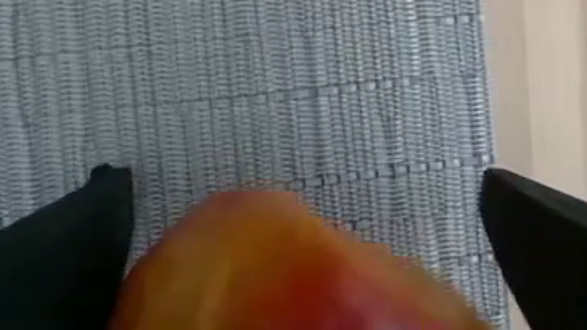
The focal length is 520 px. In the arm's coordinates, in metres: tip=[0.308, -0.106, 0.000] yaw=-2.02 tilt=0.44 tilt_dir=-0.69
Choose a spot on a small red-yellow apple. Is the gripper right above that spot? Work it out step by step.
Small red-yellow apple: pixel (287, 290)
Spot straight below the gripper: (310, 184)
Offset right in the image ≈ -0.011 m
Offset up in the image ≈ -0.011 m
Image right, in the arm's axes = (cos(yaw), sin(yaw)) = (cos(-2.02), sin(-2.02)) = (-0.434, -0.901)
Image up, in the arm's axes = (-sin(yaw), cos(yaw)) = (0.901, -0.434)
Move = offset right × image right + offset up × image up = -0.011 × (-0.434, -0.901) + (-0.011) × (0.901, -0.434) = (-0.005, 0.015) m
New position = tip + move = (0.308, -0.106) + (-0.005, 0.015) = (0.303, -0.091) m
Length of the move = √((-0.005)² + 0.015²) = 0.016 m
Lined up (within 0.02 m)? 0.016 < 0.02, so yes
